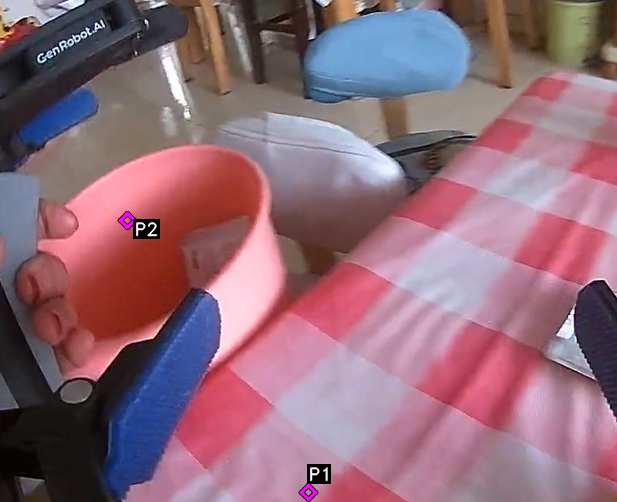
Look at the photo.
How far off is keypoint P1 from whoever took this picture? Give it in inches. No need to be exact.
9

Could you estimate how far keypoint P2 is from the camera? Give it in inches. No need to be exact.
17

